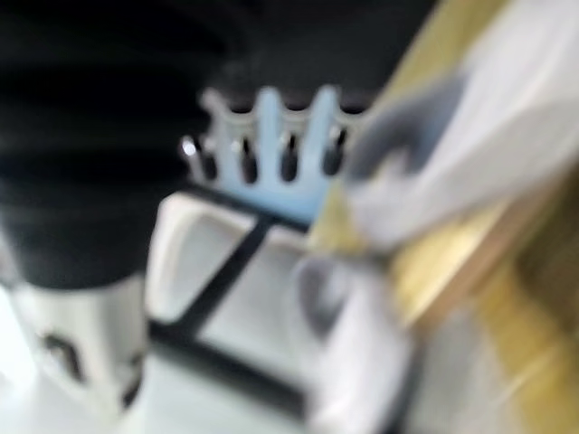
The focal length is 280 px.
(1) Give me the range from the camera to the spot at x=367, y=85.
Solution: 69 millimetres
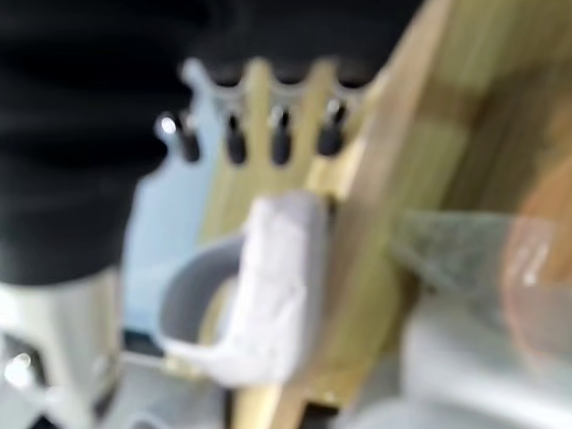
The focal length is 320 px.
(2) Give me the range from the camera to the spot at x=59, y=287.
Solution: 66 millimetres
